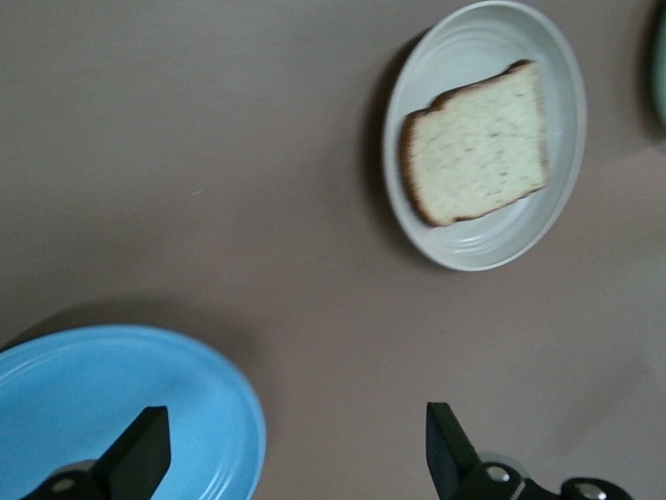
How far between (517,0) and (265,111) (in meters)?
0.232

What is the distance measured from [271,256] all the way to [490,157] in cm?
19.2

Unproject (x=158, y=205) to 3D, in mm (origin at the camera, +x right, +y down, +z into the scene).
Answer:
(-106, -27, 262)

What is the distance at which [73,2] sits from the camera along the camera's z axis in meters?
0.223

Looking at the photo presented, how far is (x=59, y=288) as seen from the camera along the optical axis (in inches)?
9.75

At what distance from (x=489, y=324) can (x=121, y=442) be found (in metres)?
0.359

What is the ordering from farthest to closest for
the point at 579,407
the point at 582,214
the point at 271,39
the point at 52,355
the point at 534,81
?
1. the point at 579,407
2. the point at 582,214
3. the point at 534,81
4. the point at 271,39
5. the point at 52,355

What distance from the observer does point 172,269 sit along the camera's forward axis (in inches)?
10.77

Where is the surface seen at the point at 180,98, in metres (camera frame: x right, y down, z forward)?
(-0.090, -0.090, 0.255)

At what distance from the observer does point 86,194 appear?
24.4 cm

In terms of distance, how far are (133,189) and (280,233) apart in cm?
9.7

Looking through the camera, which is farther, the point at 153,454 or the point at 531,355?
the point at 531,355

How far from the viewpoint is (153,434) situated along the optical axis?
13.7cm

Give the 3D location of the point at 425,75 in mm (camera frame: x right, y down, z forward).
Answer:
(68, -128, 317)

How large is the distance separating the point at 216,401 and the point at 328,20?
0.871 feet

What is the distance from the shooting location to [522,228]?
0.382 meters

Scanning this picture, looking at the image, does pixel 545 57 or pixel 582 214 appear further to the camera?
pixel 582 214

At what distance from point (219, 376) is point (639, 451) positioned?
0.629 metres

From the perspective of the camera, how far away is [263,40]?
268 mm

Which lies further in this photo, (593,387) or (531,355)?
(593,387)

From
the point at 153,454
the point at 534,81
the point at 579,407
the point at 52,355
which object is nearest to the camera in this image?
the point at 153,454

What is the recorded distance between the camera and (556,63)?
361mm

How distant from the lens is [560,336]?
0.466 meters
